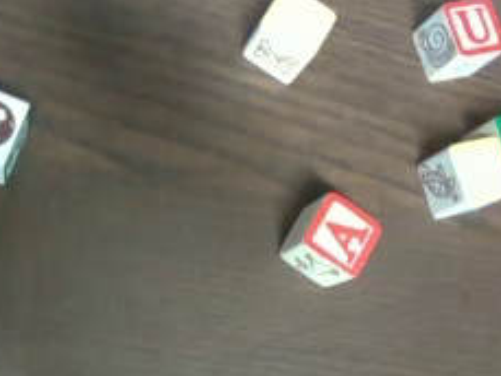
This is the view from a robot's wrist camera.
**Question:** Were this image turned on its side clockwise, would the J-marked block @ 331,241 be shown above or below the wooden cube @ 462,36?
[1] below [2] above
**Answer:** [2] above

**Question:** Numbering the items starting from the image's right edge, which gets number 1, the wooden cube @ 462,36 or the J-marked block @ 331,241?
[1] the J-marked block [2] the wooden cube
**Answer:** [2] the wooden cube

